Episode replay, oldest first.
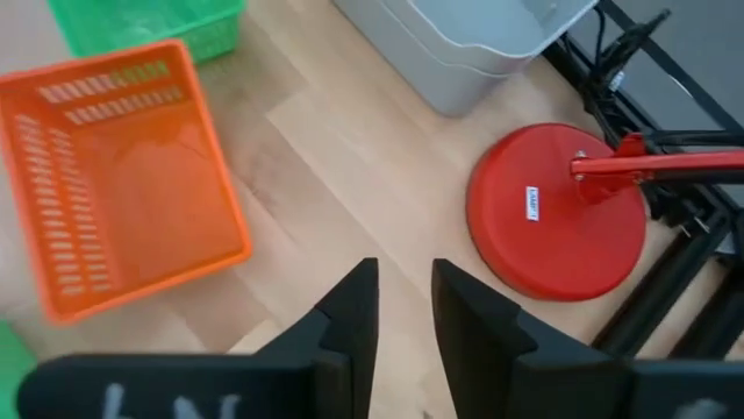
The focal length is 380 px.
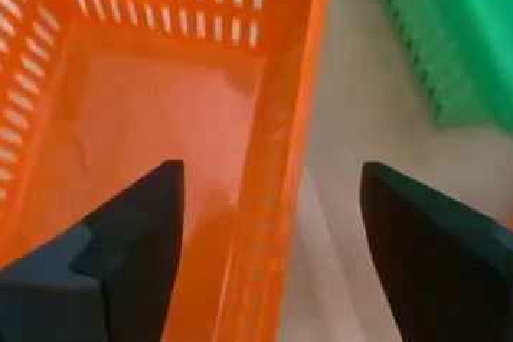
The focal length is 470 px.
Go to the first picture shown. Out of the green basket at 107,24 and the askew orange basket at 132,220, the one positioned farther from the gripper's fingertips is the green basket.
